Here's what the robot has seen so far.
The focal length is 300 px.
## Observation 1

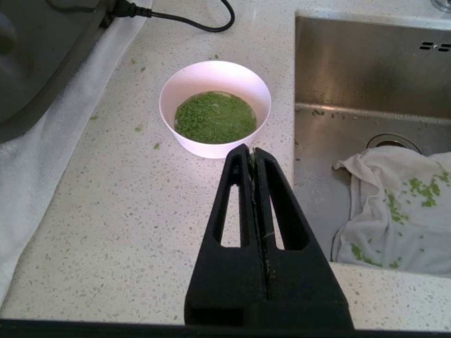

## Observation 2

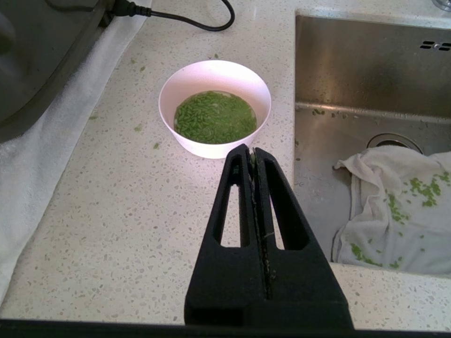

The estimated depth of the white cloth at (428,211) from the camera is 47.1 cm.
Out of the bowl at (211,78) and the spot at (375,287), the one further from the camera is the bowl at (211,78).
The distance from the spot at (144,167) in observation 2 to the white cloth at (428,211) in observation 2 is 43.5 cm.
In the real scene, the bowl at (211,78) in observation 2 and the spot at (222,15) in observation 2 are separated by 15.5 cm, point to point.
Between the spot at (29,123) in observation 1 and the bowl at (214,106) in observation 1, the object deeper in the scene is the bowl at (214,106) in observation 1.
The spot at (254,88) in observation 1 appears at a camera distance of 32.7 cm.
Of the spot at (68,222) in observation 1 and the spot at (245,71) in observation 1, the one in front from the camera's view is the spot at (68,222) in observation 1.
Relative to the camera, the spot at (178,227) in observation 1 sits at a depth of 27.9 cm.
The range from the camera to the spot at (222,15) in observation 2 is 43.6 cm.
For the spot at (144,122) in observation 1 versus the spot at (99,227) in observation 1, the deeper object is the spot at (144,122) in observation 1.
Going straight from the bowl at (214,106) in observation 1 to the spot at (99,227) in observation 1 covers 17.3 cm.
